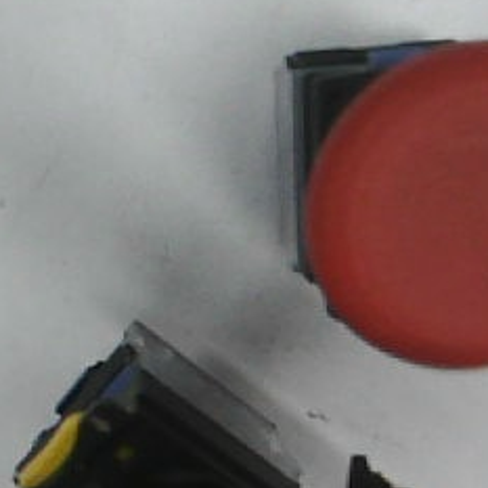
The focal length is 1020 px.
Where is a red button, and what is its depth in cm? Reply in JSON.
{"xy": [476, 206], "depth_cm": 11.7}
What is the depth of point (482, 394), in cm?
20.3
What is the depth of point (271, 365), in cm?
20.1
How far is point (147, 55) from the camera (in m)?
0.185
